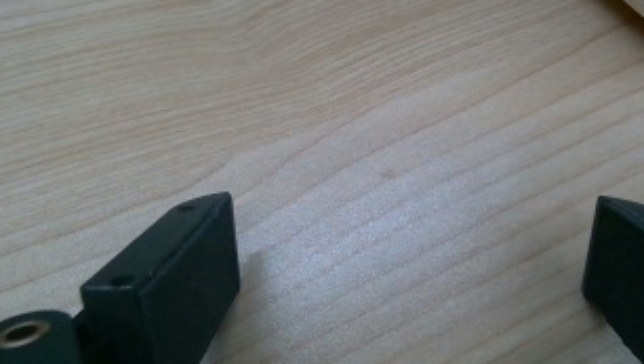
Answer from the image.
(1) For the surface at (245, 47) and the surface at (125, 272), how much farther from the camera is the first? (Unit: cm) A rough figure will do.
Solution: Approximately 7cm.
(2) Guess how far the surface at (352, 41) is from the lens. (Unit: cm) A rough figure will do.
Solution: Approximately 14cm.
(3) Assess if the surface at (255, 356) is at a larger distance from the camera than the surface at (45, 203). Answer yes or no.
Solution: No.
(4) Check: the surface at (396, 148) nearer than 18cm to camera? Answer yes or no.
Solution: Yes.
